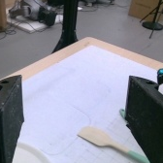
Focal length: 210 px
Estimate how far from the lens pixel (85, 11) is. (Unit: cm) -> Close to 328.2 cm.
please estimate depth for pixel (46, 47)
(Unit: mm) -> Close to 2151 mm.
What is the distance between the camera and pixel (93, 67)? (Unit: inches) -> I'd say 26.9 in.
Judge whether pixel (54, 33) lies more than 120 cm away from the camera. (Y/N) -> Y
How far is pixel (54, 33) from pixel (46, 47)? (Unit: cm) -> My estimate is 36.5 cm.
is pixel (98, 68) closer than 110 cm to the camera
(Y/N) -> Y
